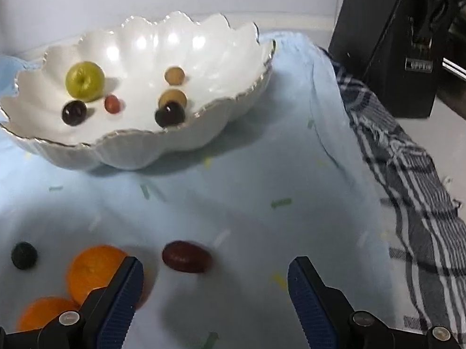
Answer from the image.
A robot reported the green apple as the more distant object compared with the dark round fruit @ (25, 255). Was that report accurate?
yes
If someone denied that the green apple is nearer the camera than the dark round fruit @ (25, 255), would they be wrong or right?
right
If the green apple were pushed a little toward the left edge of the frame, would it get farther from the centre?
yes
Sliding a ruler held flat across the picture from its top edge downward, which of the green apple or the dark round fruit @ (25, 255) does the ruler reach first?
the green apple
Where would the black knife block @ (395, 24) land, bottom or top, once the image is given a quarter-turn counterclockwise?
top
